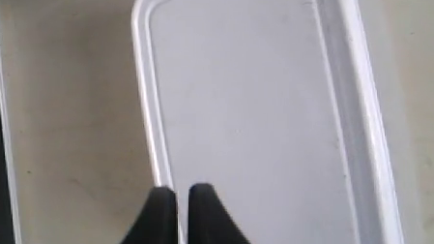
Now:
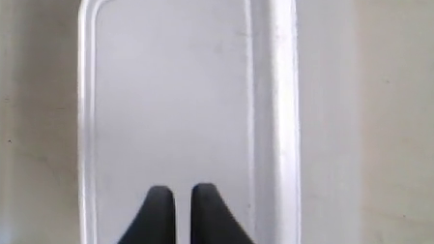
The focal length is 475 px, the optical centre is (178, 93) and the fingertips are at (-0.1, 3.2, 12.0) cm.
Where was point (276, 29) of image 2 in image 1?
out of view
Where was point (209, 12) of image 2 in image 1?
out of view
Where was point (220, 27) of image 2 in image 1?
[285, 2]
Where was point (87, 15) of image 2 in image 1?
[140, 20]
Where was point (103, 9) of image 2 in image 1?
[157, 11]
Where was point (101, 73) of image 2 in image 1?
[161, 68]
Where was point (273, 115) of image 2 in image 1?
[350, 60]
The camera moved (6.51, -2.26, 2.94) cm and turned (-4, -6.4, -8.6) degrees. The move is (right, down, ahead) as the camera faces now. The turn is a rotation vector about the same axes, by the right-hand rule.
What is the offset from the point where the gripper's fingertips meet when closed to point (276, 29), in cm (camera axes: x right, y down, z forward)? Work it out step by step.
Same point in image 1: out of view, so can't triangulate
Depth ≈ 16.4 cm
Right of the camera = (x - centre x) × depth / focal length = (276 - 178) × 16.4 / 475 = 3.4 cm
Down from the camera = (y - centre y) × depth / focal length = (29 - 93) × 16.4 / 475 = -2.2 cm
Offset = (right, down, depth) - fingertips = (3.4, -2.2, 16.4) - (-0.1, 3.2, 12.0) = (3.5, -5.4, 4.4) cm
Between the fingers? no
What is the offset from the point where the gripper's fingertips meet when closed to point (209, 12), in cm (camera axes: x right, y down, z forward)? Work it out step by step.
Same point in image 1: out of view, so can't triangulate
Depth ≈ 19.0 cm
Right of the camera = (x - centre x) × depth / focal length = (209 - 178) × 19.0 / 475 = 1.2 cm
Down from the camera = (y - centre y) × depth / focal length = (12 - 93) × 19.0 / 475 = -3.2 cm
Offset = (right, down, depth) - fingertips = (1.2, -3.2, 19.0) - (-0.1, 3.2, 12.0) = (1.3, -6.4, 7.0) cm
Between the fingers? no
